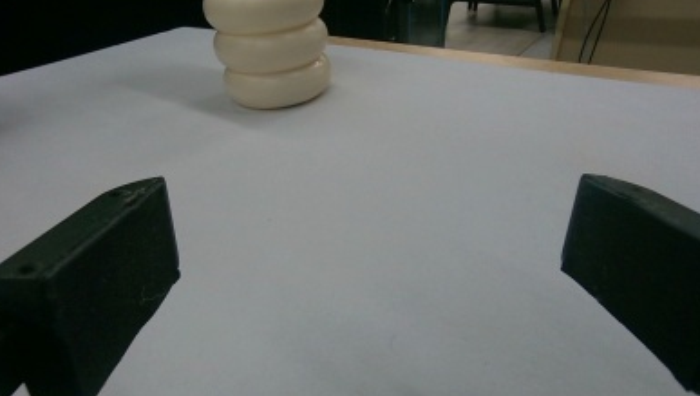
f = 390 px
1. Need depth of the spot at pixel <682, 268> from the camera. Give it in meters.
0.067 m.
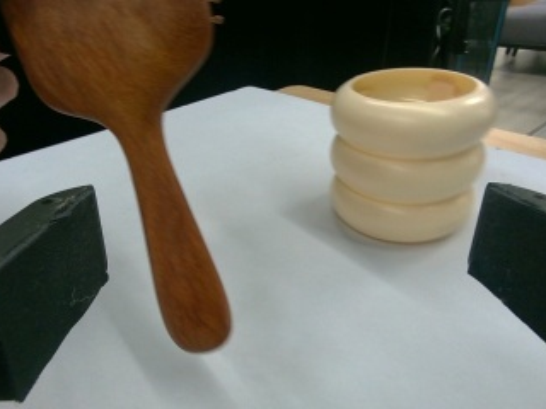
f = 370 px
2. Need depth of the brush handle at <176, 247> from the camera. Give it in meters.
0.148 m.
